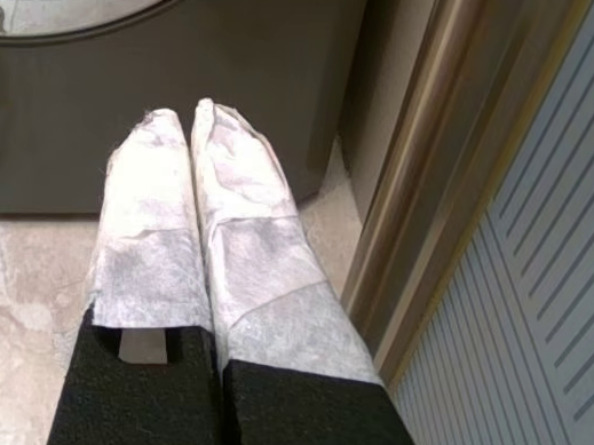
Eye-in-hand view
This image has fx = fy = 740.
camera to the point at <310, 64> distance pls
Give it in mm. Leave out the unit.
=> 762
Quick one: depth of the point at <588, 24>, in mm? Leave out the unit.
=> 320
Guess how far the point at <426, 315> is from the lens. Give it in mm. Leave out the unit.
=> 508
